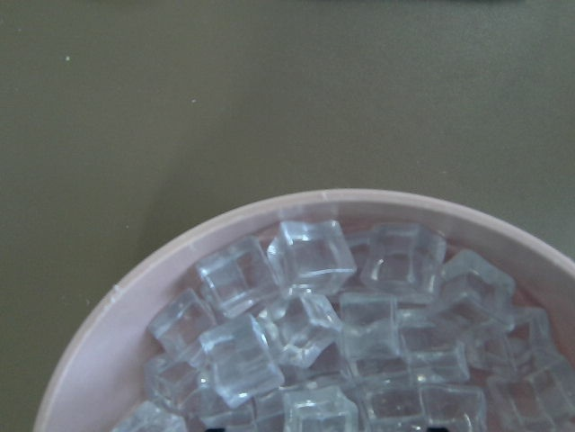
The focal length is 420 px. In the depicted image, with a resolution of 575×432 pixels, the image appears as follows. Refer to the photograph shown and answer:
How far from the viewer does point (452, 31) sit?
0.214 metres

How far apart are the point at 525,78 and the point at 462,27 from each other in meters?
0.041

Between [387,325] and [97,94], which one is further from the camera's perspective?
[97,94]

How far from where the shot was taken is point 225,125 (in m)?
0.224

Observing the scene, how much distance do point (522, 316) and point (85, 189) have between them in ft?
0.716

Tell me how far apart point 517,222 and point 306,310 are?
129 millimetres

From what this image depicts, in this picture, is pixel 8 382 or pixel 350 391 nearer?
pixel 350 391

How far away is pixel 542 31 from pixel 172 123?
19.8cm

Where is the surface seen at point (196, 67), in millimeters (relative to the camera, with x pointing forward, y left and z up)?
(225, 50, 79)

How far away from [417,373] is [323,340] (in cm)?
3.8

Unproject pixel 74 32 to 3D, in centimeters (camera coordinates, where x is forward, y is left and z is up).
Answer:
(23.0, 11.9, 10.1)

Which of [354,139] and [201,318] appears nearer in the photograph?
[201,318]

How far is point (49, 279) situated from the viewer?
233mm

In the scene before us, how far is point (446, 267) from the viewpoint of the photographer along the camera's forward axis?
0.147 meters

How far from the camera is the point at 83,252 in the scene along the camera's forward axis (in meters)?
0.231

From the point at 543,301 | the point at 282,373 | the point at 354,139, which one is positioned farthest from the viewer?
the point at 354,139

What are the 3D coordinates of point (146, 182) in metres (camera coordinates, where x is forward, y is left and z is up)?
(0.228, 0.078, 0.018)

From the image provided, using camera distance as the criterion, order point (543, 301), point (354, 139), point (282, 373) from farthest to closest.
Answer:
1. point (354, 139)
2. point (282, 373)
3. point (543, 301)

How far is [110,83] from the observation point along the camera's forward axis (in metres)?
0.229

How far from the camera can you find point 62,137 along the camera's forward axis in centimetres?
23.1

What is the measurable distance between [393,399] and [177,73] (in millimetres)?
191

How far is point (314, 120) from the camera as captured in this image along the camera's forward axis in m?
0.220

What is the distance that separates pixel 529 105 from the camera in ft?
0.694
